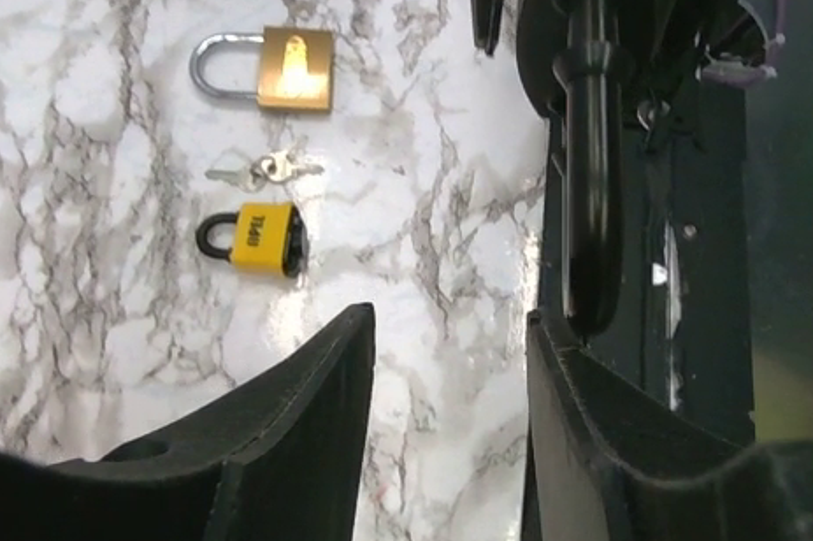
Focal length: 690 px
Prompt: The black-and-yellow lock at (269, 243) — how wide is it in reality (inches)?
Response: Best guess: 1.7 in.

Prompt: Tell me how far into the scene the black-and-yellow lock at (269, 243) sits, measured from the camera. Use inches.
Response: I'd say 17.2 in.

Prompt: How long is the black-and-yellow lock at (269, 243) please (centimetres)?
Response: My estimate is 7.2 cm.

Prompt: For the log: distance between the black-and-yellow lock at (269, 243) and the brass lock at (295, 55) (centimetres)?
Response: Somewhere around 15.1 cm.

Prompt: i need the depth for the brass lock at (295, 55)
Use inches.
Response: I'd say 19.7 in.

